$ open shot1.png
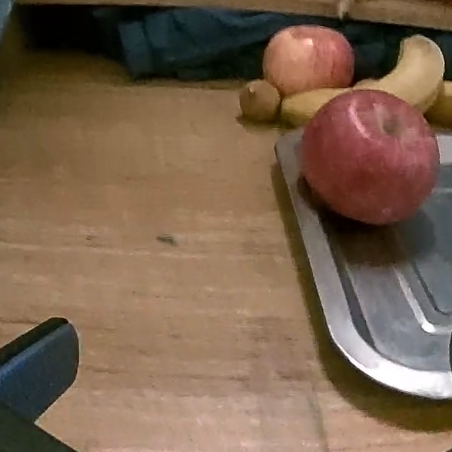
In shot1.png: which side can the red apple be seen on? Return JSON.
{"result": "right"}
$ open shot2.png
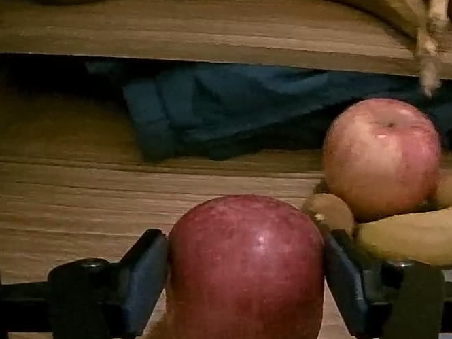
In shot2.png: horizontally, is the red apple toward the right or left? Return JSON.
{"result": "right"}
